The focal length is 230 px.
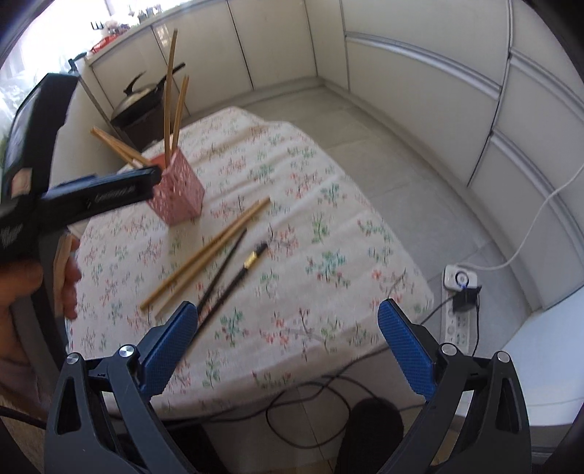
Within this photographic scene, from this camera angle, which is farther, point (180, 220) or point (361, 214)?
point (180, 220)

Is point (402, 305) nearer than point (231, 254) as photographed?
Yes

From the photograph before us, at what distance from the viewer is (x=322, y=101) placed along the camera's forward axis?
1.067 metres

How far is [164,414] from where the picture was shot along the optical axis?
7.46 inches

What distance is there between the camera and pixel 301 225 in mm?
301

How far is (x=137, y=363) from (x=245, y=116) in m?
0.593

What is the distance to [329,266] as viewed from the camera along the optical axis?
0.261m

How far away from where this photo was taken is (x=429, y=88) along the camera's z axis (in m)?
0.451

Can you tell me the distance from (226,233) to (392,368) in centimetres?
43.2

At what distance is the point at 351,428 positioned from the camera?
31.9 cm

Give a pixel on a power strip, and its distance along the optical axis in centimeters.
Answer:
(456, 331), 36.9 centimeters

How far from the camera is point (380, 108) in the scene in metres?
0.759

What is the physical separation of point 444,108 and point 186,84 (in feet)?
2.119

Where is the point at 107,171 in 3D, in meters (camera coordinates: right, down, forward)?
(-0.864, -0.332, 0.778)

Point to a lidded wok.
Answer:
(141, 100)

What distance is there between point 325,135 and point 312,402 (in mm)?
933

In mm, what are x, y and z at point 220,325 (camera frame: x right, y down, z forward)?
(-80, 99, 243)

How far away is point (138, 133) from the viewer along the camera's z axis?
0.830 metres

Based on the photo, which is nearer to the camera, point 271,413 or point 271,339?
point 271,339
